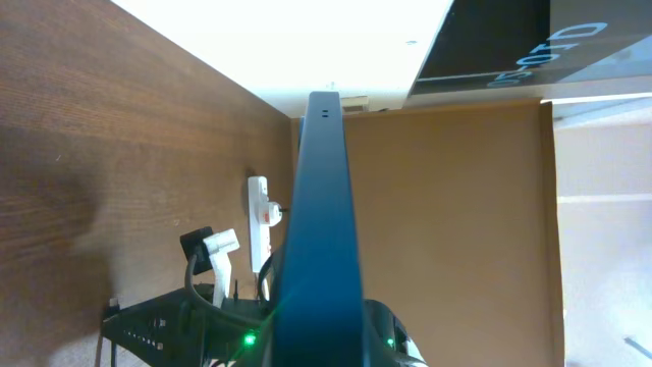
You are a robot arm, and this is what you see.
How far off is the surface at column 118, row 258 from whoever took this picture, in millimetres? 341 millimetres
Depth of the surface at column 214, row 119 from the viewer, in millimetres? 564 millimetres
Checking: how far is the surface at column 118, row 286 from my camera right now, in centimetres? 34.0 centimetres
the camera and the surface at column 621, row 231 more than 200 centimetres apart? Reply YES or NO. YES
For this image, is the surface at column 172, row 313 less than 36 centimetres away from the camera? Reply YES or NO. YES
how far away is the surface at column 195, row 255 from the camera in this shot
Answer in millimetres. 310 millimetres
